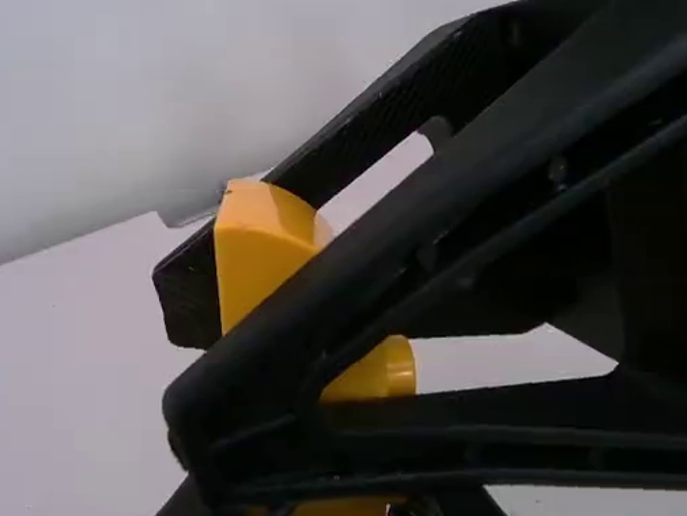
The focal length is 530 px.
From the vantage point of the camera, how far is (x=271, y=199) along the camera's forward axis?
0.076 metres

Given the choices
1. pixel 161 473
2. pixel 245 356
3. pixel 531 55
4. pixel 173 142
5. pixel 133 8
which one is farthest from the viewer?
pixel 173 142

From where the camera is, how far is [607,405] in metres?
0.070

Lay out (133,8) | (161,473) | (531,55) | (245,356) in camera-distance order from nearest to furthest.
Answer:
(245,356) < (531,55) < (161,473) < (133,8)

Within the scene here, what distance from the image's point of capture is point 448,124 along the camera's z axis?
107 mm

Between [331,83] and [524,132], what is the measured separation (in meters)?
0.443

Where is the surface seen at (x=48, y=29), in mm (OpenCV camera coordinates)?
(-184, -142, 317)

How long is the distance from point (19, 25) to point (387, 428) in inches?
13.93

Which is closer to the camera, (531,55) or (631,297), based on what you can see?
(631,297)

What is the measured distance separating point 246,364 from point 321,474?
0.019 metres

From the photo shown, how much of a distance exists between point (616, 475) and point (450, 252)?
0.124 ft

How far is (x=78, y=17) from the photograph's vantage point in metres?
0.322

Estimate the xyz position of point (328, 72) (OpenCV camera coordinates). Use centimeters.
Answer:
(-1.3, -16.3, 46.2)

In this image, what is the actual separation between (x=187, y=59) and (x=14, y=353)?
229 millimetres

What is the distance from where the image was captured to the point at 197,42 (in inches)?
14.89

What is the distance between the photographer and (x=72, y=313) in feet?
1.088

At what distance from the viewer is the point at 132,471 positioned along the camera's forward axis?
0.853 ft

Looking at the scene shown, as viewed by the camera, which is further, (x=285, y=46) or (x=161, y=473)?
(x=285, y=46)

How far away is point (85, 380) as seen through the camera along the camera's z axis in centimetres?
29.7

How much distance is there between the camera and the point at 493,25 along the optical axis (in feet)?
0.339

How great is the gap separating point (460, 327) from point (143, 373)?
0.781ft

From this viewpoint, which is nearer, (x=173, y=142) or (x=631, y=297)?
(x=631, y=297)

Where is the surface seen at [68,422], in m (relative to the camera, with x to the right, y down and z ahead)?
(-0.145, 0.087, 0.277)
